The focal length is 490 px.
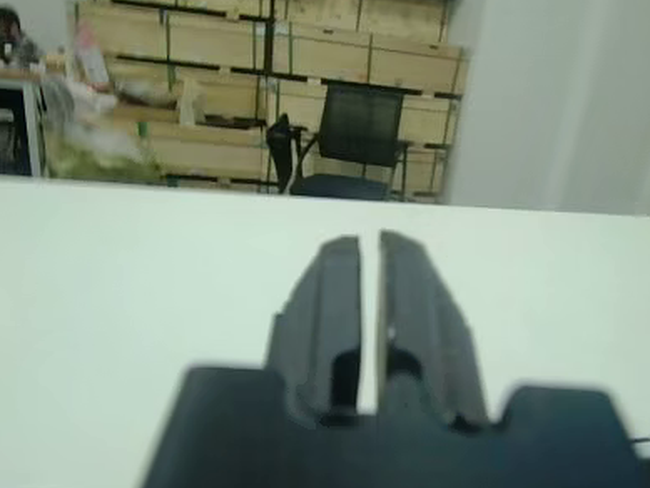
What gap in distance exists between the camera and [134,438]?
0.220 meters

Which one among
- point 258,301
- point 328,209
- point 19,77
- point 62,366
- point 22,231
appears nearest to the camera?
point 62,366

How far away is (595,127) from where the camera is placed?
2659 mm

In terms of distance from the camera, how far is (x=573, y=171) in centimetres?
271.8

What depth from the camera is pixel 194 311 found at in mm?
341

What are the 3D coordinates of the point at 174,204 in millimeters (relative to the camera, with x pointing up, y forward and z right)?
(45, 603, -176)

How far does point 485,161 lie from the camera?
2733 mm

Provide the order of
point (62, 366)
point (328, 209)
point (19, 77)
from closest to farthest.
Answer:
point (62, 366), point (328, 209), point (19, 77)

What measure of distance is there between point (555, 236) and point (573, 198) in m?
2.457

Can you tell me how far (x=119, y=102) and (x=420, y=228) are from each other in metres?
2.376

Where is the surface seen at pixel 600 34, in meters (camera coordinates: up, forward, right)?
(1.088, 2.545, 1.430)

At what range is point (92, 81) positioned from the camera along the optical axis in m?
2.822

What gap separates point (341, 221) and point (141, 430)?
1.278 feet

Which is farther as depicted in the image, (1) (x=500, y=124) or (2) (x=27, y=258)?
(1) (x=500, y=124)

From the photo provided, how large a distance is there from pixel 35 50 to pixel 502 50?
2.687m

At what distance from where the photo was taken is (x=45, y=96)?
2.546 meters

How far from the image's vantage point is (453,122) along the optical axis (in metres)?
2.795

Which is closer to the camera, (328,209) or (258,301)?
(258,301)

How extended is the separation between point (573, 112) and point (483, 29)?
26.16 inches

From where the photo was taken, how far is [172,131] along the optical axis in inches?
101.63

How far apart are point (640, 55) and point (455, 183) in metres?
1.151

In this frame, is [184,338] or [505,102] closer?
[184,338]

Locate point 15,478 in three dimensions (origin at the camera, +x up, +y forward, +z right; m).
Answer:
(-0.093, 0.197, -0.122)
